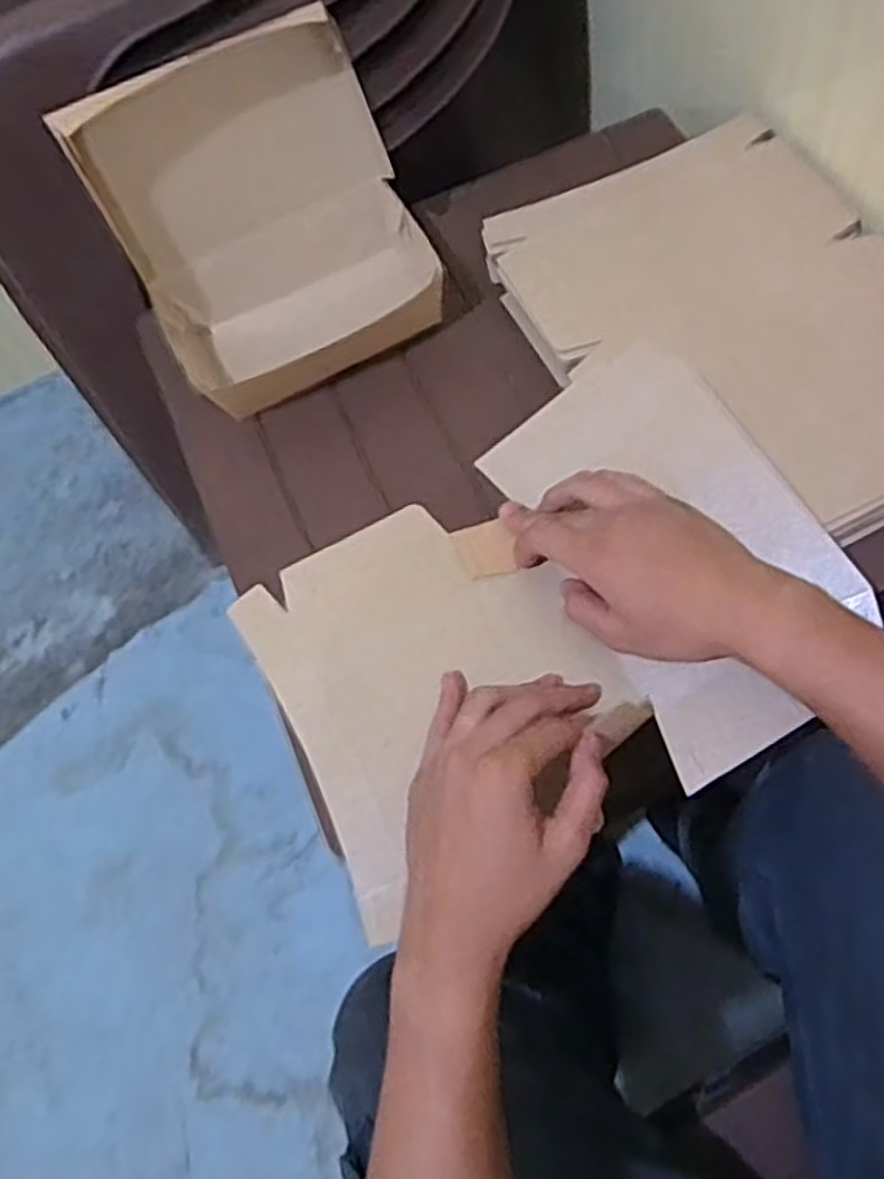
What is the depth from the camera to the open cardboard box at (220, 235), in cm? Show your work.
Edges: (182, 58), (324, 382)
Real size parallel to the image plane: about 23.8 cm
Apparent size = sqrt((324 - 182)^2 + (382 - 58)^2) = 354 px
Focal length: about 870 px
Distance from the camera = focal length * real size / apparent size = 870 * 23.8 / 354 = 58.5 cm
